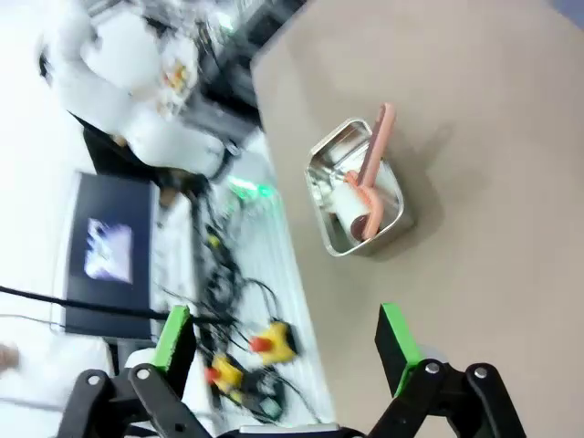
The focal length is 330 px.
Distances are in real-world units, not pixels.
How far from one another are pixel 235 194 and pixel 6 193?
98.30 inches

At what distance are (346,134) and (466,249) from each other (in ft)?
0.81

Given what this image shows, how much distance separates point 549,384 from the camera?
24.0 centimetres

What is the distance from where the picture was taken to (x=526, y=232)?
0.31m

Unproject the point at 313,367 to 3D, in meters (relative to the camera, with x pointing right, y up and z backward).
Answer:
(0.043, -0.309, -0.674)

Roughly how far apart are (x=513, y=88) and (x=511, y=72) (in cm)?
2.7

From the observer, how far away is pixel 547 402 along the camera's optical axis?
0.767ft

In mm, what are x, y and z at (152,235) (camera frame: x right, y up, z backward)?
(-552, -43, -1223)

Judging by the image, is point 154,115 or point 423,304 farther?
point 154,115

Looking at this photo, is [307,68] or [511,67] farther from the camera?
[307,68]

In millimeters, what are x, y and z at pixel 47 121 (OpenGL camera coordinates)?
(-2257, 948, -2348)

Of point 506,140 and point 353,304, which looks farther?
point 353,304

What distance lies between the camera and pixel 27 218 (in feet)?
6.93

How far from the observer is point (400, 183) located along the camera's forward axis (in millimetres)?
450

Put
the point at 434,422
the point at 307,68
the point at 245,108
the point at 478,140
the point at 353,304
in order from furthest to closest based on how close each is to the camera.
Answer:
the point at 245,108
the point at 307,68
the point at 353,304
the point at 478,140
the point at 434,422

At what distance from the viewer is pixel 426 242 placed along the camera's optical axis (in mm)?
401

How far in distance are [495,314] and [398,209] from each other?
17.6 centimetres

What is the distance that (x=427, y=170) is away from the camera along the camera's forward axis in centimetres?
42.0

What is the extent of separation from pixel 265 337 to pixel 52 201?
2561 millimetres

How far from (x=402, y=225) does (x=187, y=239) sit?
935mm

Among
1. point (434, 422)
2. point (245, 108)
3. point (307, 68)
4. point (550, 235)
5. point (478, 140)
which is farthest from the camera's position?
point (245, 108)

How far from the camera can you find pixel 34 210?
2.16m

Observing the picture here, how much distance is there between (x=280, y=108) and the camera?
72.1 cm
